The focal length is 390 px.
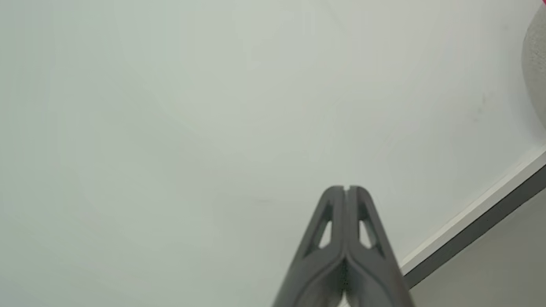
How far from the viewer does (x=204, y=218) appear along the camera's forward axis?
734mm

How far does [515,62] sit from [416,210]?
0.993 feet

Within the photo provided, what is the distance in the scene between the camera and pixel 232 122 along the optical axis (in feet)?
2.074

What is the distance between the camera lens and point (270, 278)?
2.613 ft

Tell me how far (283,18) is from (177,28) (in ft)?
0.481

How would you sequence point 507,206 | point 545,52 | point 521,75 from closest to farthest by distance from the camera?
point 545,52, point 521,75, point 507,206

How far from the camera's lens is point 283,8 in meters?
0.537

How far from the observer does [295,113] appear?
2.001ft

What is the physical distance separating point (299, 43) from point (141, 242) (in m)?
0.485

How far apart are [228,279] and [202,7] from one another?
1.717ft

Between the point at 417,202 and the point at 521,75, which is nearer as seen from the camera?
the point at 521,75

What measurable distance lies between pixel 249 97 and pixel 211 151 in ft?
0.387

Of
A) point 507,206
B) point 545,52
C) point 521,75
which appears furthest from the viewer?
point 507,206

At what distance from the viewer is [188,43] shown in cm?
57.9

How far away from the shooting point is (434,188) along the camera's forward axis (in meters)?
0.649

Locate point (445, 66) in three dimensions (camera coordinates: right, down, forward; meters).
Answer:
(0.251, -0.131, 0.541)

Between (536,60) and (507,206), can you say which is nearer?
(536,60)

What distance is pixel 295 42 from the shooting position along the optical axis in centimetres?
55.7

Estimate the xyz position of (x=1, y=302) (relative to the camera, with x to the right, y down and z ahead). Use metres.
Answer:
(-0.579, 0.322, 0.914)

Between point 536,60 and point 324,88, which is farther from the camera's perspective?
point 324,88

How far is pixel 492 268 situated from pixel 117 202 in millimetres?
678

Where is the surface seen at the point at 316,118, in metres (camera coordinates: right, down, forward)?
(0.068, -0.055, 0.611)

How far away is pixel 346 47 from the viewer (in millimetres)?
550
